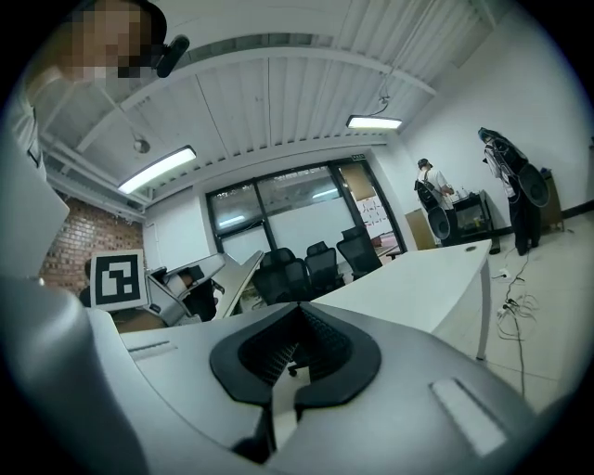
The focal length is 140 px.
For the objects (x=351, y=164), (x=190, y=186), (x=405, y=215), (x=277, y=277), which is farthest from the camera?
(x=351, y=164)

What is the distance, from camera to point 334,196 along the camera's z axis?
2.67 metres

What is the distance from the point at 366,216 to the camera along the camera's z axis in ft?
8.68

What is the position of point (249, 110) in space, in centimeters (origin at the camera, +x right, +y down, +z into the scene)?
(-65.5, -162.8, 140.7)

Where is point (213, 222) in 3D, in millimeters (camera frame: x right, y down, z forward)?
(-1544, -240, 2292)

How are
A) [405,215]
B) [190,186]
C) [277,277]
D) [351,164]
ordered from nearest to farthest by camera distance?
[277,277], [190,186], [405,215], [351,164]

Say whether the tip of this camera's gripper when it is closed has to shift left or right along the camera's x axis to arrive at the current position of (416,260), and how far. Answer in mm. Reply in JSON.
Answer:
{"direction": "right", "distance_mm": 691}

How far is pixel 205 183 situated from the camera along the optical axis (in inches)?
83.24

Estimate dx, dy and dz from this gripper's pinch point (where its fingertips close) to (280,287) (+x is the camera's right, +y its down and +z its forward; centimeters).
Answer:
(-15.9, 40.6, 108.5)

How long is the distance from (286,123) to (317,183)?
4.063 feet

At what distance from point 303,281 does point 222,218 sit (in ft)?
6.43

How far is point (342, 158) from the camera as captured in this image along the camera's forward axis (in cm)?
283.4

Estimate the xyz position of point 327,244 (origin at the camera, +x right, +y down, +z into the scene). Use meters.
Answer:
(0.497, 0.162, 2.470)

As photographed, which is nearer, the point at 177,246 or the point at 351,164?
the point at 177,246

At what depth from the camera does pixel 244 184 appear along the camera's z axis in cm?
249.4

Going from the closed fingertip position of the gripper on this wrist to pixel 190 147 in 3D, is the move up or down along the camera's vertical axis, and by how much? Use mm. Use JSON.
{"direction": "up", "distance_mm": 1043}

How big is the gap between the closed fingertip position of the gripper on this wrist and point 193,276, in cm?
15.1

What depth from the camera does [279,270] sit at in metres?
1.26

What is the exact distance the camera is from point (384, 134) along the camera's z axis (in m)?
2.62

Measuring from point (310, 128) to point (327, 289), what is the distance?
263.1 centimetres

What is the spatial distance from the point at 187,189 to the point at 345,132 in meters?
3.22

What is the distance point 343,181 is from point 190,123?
2748 millimetres

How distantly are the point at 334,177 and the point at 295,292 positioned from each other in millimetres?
2415

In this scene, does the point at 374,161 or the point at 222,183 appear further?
the point at 374,161

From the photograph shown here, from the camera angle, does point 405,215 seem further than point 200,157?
Yes

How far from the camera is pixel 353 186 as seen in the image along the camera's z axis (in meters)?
2.73

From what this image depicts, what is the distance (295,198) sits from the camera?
8.433 ft
